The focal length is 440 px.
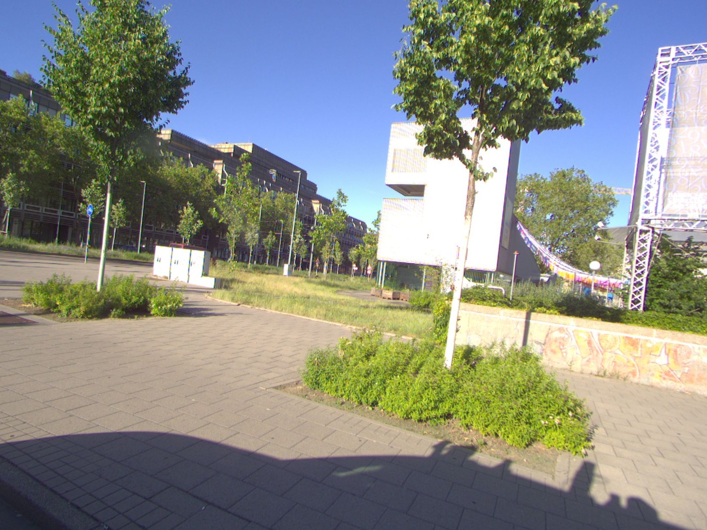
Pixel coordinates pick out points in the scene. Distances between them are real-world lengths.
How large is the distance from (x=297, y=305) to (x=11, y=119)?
54623 mm

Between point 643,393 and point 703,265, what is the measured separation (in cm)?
965

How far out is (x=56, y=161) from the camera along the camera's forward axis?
52707 millimetres

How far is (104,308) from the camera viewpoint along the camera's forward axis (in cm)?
774

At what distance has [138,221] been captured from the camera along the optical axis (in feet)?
216

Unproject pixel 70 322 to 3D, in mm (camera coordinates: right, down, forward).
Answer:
(-4735, 927, 7073)

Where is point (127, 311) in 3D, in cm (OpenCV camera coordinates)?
(-441, 88, 831)

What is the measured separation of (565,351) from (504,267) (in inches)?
1086

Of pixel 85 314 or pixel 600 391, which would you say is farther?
pixel 85 314

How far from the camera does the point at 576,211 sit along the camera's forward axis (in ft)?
256

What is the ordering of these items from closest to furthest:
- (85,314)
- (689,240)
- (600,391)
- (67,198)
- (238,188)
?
(600,391)
(85,314)
(689,240)
(238,188)
(67,198)

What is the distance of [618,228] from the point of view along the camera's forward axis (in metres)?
14.2

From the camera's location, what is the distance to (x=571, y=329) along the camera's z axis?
26.5 ft

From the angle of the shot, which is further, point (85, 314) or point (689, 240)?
point (689, 240)

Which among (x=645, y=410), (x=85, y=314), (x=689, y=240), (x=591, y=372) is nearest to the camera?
(x=645, y=410)

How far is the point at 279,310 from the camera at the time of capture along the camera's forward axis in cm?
1137

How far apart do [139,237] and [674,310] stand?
73424mm

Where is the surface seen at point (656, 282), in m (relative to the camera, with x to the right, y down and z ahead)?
(9.87, 0.56, 14.60)

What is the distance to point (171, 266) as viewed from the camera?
19.4m

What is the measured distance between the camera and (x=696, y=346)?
728 centimetres

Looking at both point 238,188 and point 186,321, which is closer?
point 186,321

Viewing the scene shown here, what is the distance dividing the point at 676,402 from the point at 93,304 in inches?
368

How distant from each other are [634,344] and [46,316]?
10172 mm
